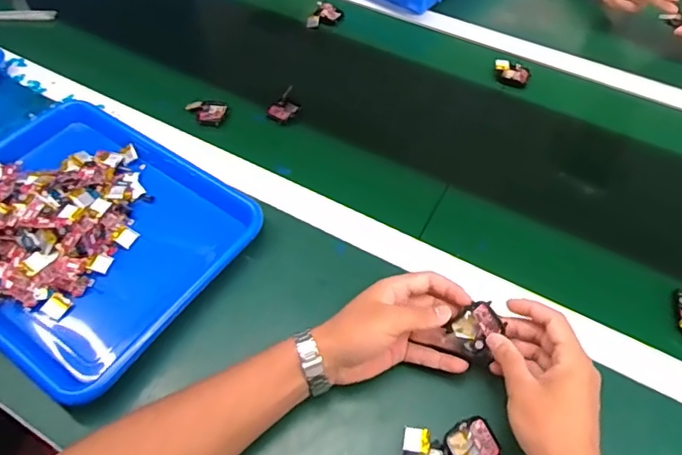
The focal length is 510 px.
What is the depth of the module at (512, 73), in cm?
77.6
